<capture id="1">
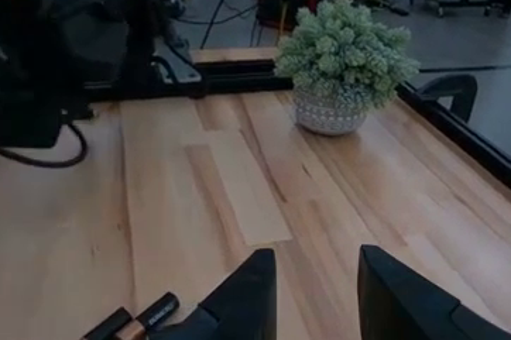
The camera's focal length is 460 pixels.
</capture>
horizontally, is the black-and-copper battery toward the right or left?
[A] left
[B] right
[A] left
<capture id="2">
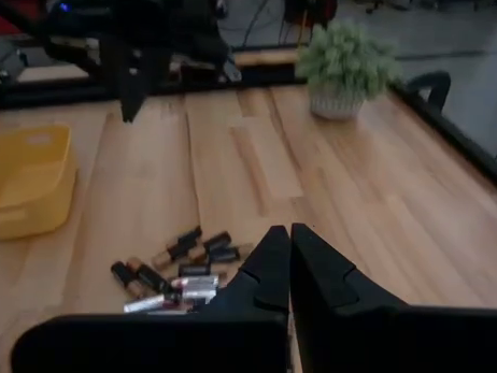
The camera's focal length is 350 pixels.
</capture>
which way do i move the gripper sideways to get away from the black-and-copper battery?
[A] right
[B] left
[A] right
